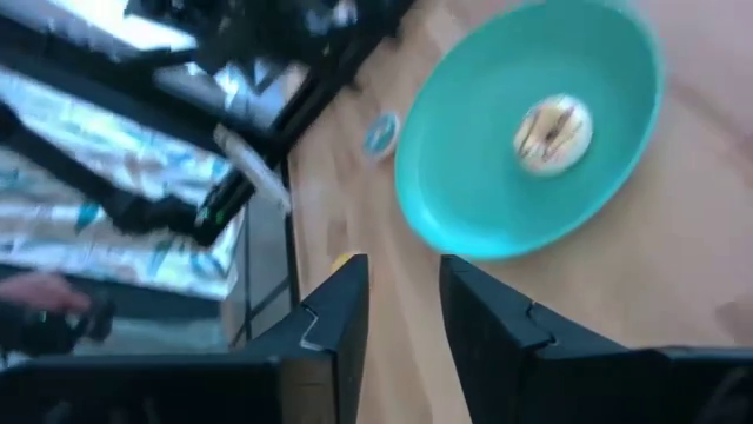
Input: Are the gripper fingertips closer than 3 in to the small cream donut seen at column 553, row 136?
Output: No.
